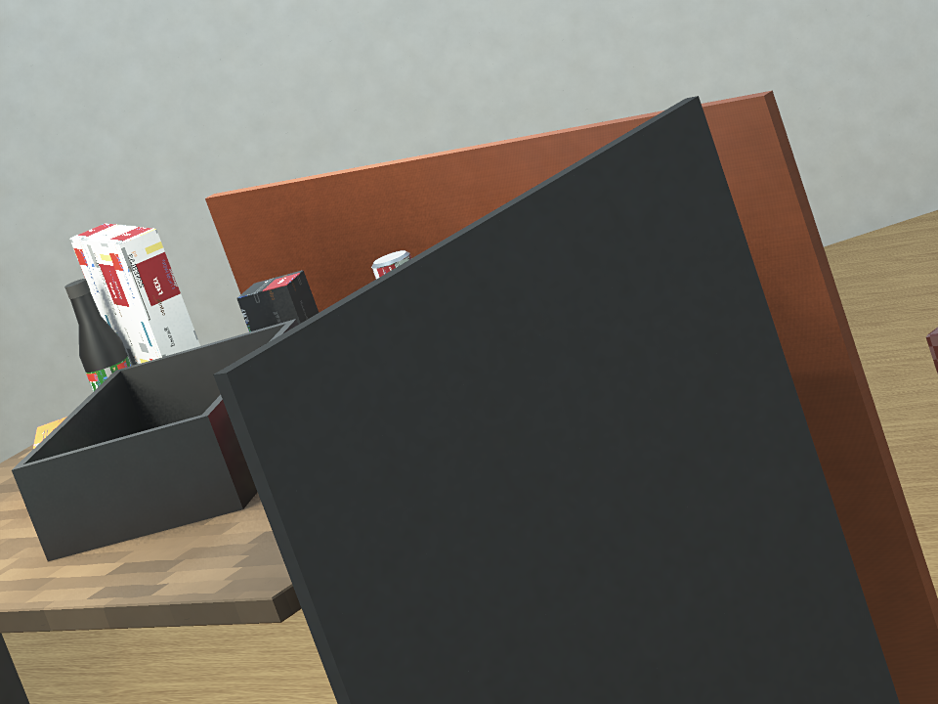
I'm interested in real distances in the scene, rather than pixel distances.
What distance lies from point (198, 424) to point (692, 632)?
62.3 cm

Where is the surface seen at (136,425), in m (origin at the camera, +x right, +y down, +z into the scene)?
(-0.431, 0.095, 3.958)

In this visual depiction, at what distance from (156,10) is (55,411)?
1017mm

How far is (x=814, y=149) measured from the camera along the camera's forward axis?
7.179 m

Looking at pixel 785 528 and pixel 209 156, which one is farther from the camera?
pixel 209 156

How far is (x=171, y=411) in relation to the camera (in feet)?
12.986

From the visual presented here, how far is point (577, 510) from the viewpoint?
3437mm

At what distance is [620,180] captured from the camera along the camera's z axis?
11.613ft

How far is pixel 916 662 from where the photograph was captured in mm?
4061

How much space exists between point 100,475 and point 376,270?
55.8 cm

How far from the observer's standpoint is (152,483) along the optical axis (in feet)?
11.754

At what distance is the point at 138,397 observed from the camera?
13.000ft

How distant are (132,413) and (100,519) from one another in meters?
0.364

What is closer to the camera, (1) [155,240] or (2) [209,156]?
(1) [155,240]

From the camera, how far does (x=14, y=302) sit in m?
7.363

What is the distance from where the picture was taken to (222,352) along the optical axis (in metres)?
3.917

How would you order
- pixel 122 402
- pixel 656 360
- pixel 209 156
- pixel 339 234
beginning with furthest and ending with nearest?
pixel 209 156
pixel 339 234
pixel 122 402
pixel 656 360

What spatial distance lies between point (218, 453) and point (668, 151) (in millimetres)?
637

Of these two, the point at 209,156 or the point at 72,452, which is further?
the point at 209,156

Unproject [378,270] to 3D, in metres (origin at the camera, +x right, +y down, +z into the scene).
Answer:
(-0.118, -0.106, 3.979)

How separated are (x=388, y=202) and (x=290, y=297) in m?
0.314

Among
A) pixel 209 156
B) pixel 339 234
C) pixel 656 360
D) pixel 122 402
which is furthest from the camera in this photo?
pixel 209 156

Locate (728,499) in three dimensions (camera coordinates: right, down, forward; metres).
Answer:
(0.308, 0.175, 3.630)
